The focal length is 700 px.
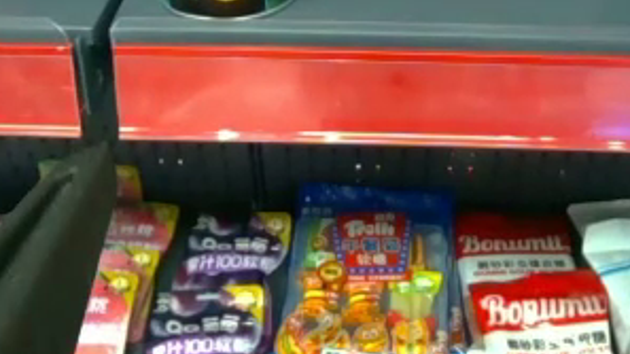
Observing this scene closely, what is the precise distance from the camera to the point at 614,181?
0.73 metres

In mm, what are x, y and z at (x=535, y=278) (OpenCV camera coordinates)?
(207, 96, 642)

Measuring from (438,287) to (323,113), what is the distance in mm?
395

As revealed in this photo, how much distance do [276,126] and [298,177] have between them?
450 millimetres

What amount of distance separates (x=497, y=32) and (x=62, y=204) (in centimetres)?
21.9

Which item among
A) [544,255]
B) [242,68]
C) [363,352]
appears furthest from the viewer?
[544,255]

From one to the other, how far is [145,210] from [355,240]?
0.23 metres

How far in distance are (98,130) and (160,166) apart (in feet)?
1.50

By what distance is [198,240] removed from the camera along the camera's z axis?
0.72 meters

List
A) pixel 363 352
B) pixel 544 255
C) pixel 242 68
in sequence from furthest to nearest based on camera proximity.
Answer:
pixel 544 255, pixel 363 352, pixel 242 68

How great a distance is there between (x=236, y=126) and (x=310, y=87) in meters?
0.04

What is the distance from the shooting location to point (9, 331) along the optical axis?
87mm

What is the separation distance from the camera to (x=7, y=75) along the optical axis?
0.30m

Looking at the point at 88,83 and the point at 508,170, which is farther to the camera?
the point at 508,170

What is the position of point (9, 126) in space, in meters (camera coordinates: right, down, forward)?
(-0.134, -0.022, 0.310)

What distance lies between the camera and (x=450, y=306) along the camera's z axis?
0.64 meters

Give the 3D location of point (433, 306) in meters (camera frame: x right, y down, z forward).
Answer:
(0.110, 0.120, 0.634)

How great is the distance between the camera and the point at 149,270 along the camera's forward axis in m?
0.68

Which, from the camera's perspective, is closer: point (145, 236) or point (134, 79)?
point (134, 79)

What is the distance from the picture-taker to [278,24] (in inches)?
11.55

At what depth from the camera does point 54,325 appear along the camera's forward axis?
10.0 centimetres

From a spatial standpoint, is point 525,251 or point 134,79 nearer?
point 134,79

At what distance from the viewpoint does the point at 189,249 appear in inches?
28.00
